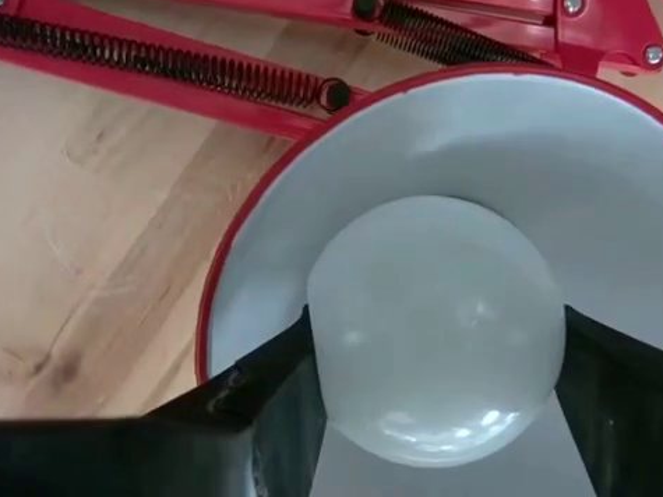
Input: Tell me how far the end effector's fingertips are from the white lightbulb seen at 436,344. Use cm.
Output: about 2.1 cm
